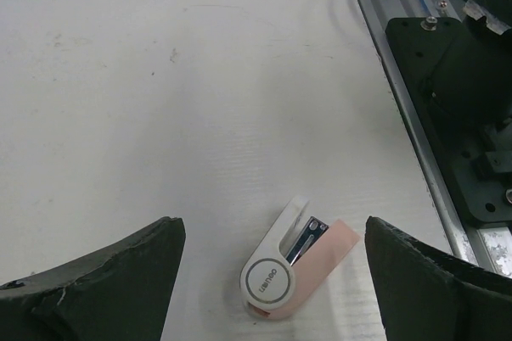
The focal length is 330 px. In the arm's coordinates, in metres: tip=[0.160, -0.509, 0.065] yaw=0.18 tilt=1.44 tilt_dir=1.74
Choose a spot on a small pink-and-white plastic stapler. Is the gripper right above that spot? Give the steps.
Small pink-and-white plastic stapler: pixel (276, 276)
Where the gripper would land: (270, 240)
Gap right in the image ≈ 0.003 m
Gap up in the image ≈ -0.018 m
Image right, in the arm's axes = (cos(yaw), sin(yaw)) = (cos(0.18), sin(0.18)) = (0.984, 0.179)
Image up, in the arm's axes = (-sin(yaw), cos(yaw)) = (-0.179, 0.984)
Move = gap right * image right + gap up * image up = 0.003 * (0.984, 0.179) + (-0.018) * (-0.179, 0.984) = (0.006, -0.017) m
Goal = tip + move = (0.160, -0.509) + (0.006, -0.017) = (0.166, -0.526) m
Length of the move = sqrt(0.006^2 + (-0.017)^2) = 0.018 m
Lined up (within 0.02 m)? 0.018 < 0.02, so yes
